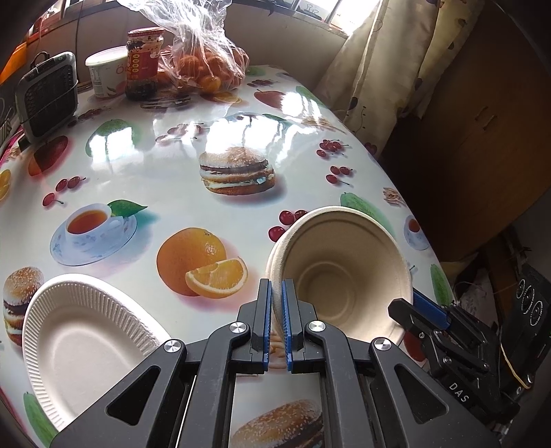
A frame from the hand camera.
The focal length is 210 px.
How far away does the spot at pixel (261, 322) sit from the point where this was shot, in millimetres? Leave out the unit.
84

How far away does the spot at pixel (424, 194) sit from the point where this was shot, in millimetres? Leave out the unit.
790

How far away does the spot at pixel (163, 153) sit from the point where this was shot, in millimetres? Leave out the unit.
223

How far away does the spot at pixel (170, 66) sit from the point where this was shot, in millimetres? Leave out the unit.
273

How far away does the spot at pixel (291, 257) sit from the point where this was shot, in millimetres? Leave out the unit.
158

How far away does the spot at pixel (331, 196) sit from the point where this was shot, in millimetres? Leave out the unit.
280

